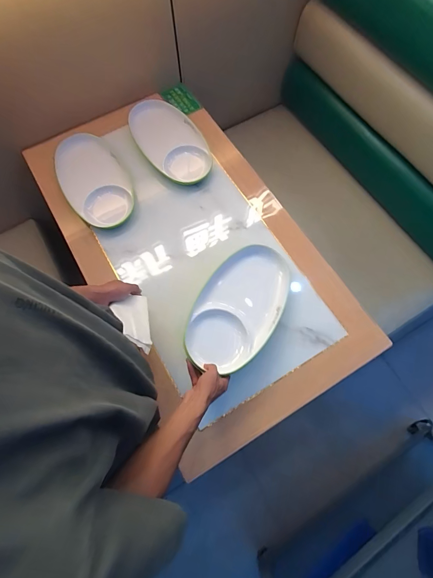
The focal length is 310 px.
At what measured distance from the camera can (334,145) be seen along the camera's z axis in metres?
1.236

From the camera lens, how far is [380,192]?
3.761ft

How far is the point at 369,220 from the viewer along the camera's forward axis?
1211 mm

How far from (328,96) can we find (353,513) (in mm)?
1610

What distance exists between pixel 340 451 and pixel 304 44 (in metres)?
1.630

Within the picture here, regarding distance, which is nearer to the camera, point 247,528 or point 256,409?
point 256,409

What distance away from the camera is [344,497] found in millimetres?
1204

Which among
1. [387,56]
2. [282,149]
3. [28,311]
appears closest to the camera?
[28,311]

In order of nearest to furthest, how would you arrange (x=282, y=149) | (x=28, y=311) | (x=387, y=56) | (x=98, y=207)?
(x=28, y=311)
(x=98, y=207)
(x=387, y=56)
(x=282, y=149)

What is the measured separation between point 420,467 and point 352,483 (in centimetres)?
25.8

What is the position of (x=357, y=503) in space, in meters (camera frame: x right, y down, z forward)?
(0.534, 0.809, 1.168)

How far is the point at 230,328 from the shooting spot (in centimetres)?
69.5

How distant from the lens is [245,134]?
1.579 meters

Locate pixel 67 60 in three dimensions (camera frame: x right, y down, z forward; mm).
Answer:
(-514, -788, 1064)

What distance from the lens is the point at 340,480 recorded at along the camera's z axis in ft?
4.109

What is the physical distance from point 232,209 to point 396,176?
0.606m

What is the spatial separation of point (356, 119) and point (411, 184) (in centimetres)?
31.1

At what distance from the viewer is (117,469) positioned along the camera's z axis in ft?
1.440

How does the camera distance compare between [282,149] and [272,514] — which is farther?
[282,149]

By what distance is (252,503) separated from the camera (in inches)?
50.60

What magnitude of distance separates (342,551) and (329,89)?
5.581ft

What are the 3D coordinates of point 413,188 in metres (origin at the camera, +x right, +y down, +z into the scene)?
(0.667, -0.340, 1.046)
